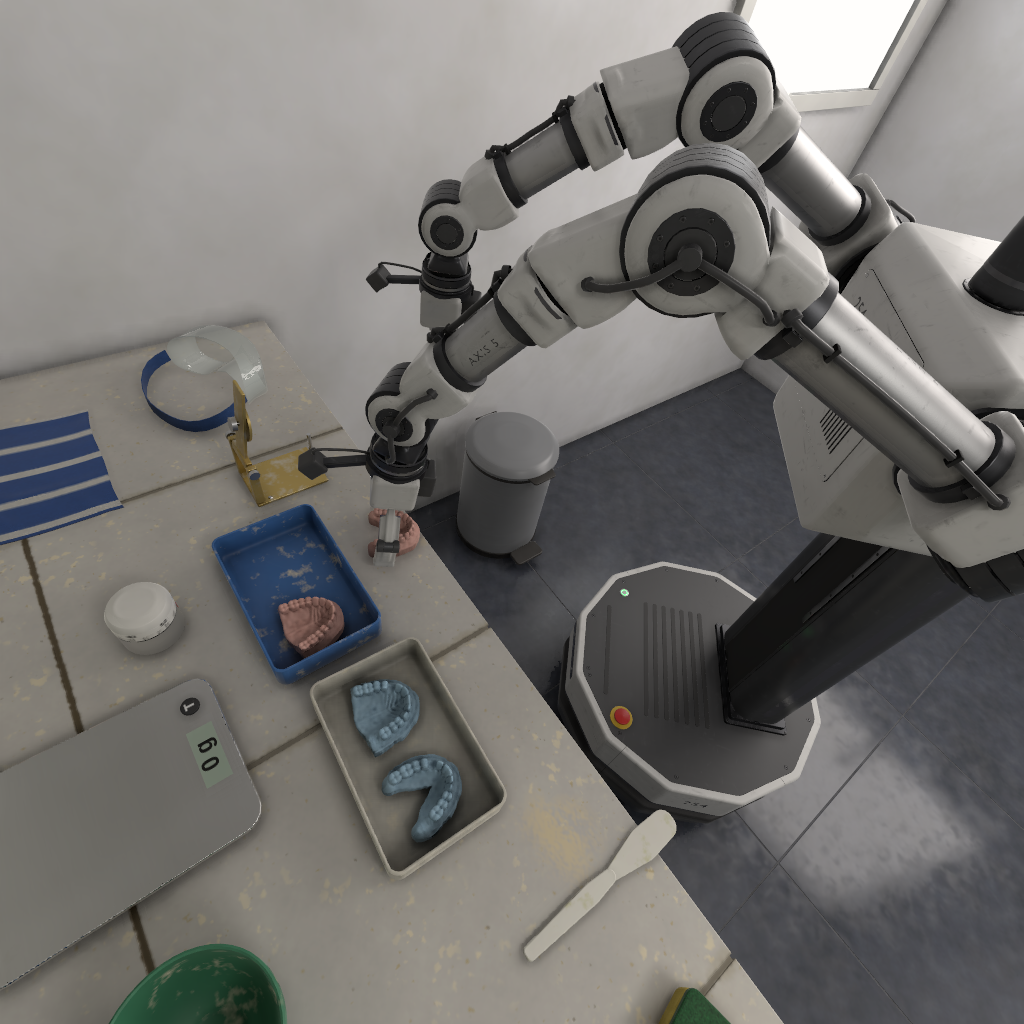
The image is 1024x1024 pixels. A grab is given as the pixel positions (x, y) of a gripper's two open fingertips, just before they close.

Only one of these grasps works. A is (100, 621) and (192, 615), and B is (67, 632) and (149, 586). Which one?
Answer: A

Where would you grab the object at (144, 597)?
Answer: [[105, 642], [184, 596]]

